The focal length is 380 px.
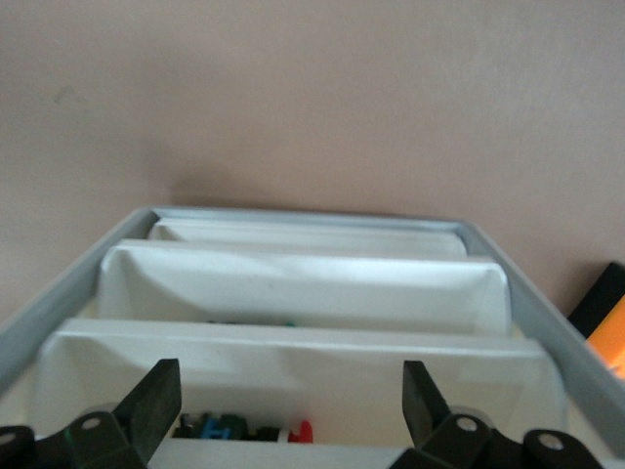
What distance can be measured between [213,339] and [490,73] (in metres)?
0.262

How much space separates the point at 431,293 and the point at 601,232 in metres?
0.187

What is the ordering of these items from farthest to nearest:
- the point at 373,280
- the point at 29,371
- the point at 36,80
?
1. the point at 36,80
2. the point at 373,280
3. the point at 29,371

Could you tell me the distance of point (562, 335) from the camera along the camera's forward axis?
19.4 cm

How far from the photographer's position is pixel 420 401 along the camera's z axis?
12.6 centimetres

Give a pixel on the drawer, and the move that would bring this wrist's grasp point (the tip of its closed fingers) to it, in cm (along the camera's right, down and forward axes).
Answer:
(293,366), offset (-0.1, 0.4, 3.1)

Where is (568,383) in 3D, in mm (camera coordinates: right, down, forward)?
(122, 70, 181)

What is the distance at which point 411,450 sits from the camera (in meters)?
0.087

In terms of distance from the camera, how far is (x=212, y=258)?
0.812 ft

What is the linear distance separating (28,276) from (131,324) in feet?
0.858

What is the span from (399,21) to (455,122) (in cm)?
8.4

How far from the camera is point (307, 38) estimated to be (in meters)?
0.270

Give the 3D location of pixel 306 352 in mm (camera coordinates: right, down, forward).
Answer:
(-5, 57, 189)

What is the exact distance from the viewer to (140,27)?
0.272 meters

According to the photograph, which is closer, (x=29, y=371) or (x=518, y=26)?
(x=29, y=371)

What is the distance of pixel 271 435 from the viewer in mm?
215

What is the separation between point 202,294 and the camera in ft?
0.855

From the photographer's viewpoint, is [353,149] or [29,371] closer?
[29,371]
